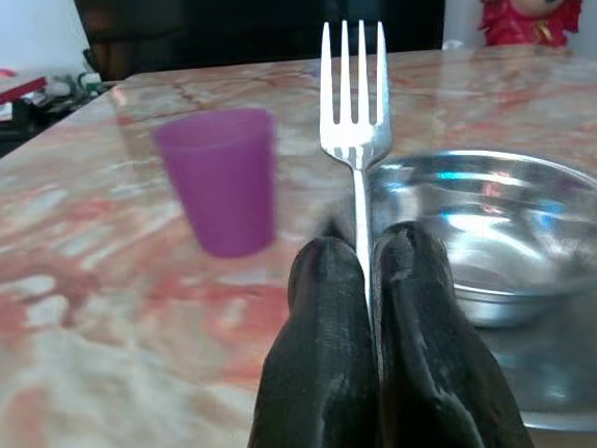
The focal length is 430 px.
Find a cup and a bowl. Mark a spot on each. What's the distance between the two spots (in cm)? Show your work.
Cup: pixel (219, 178), depth ≈ 22.9 cm
Bowl: pixel (509, 239), depth ≈ 24.1 cm
Offset in the image plane ≈ 16.5 cm
Depth offset = 24.1 - 22.9 = 1.2 cm
Total distance = sqrt(offset in the image plane^2 + depth offset^2) = sqrt(16.5^2 + 1.2^2) = 16.5 cm
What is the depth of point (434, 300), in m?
0.069
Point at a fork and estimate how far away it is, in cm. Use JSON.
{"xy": [356, 141], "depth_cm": 13.7}
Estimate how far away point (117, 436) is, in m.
0.176
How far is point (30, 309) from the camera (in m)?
0.251
